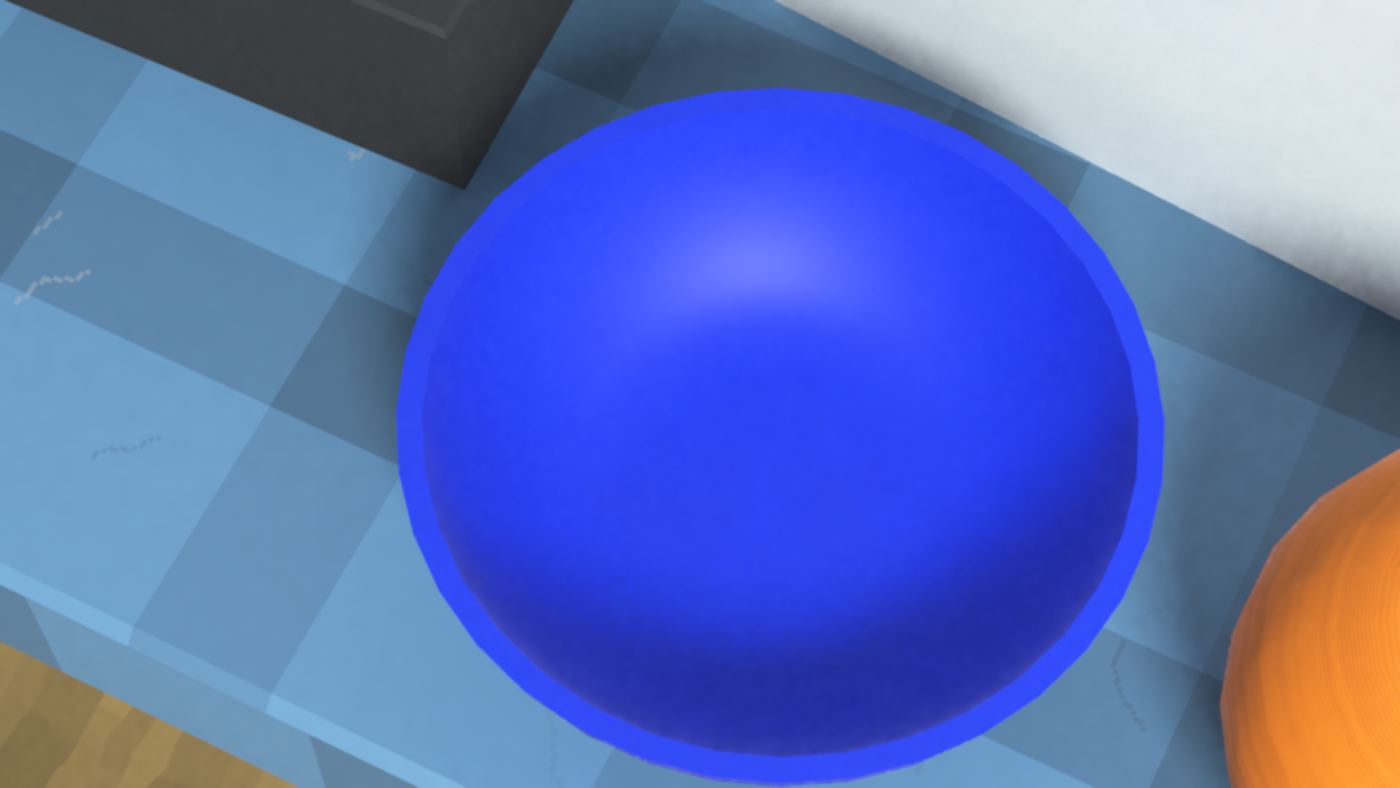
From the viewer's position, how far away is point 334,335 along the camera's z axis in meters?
0.393

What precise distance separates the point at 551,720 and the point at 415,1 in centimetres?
8.8

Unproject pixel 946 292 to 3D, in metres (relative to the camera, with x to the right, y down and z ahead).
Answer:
(0.031, -0.013, 0.384)

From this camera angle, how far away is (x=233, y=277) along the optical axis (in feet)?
1.300

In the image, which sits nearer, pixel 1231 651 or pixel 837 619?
pixel 1231 651

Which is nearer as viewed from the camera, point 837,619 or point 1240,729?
point 1240,729

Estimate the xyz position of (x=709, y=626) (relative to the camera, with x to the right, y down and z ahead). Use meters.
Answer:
(0.001, 0.028, 0.371)

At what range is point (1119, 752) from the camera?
36.9cm

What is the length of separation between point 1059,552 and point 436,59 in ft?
0.316

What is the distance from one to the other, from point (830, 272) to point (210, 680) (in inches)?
3.64

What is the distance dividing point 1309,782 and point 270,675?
0.416 feet

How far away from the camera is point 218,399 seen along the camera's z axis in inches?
15.30

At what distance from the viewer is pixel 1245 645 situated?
336mm

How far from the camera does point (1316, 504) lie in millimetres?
344

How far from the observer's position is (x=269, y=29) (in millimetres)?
387

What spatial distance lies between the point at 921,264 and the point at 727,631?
0.053m

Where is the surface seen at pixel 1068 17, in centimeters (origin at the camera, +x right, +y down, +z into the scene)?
(4.6, -4.7, 38.0)

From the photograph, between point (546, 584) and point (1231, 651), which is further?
point (546, 584)

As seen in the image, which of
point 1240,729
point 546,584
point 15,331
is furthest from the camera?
point 15,331

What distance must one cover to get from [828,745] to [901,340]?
59mm

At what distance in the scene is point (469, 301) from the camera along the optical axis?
0.368m

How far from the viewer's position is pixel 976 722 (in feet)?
1.120

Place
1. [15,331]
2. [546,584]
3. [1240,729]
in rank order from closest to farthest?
[1240,729]
[546,584]
[15,331]
